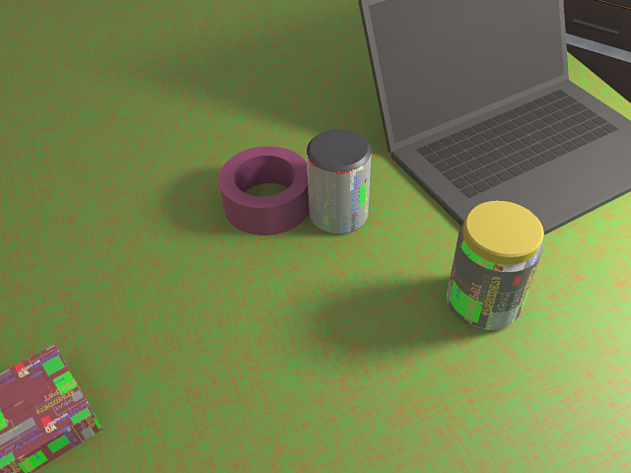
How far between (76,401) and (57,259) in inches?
8.91

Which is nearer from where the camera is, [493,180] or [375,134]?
[493,180]

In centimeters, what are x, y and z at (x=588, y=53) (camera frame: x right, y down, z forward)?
(90.0, -60.4, 215.2)

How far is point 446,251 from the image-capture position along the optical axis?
77.6 cm

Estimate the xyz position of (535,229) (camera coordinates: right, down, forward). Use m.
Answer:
(0.213, -0.007, 0.631)

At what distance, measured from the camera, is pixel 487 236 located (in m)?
0.626

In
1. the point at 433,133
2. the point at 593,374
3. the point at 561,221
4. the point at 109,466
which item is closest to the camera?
the point at 109,466

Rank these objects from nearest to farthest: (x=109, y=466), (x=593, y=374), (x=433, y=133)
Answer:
(x=109, y=466) → (x=593, y=374) → (x=433, y=133)

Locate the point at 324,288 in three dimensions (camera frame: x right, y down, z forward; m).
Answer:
(0.011, 0.059, 0.743)

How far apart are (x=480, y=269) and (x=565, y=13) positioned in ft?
6.074

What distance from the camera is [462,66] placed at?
0.896 meters

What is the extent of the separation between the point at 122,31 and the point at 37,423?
76.2 cm

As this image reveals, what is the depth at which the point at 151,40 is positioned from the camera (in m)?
1.117

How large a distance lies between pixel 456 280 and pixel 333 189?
6.81 inches

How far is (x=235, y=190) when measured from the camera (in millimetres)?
787

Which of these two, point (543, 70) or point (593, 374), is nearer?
point (593, 374)

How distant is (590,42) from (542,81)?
1.587 m

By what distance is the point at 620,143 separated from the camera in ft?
2.903

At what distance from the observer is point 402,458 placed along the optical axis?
60.5 cm

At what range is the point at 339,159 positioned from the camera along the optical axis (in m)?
0.727

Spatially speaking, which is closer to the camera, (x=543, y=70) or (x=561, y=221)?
(x=561, y=221)

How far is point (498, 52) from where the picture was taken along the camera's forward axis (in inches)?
36.09

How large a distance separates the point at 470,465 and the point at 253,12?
880mm
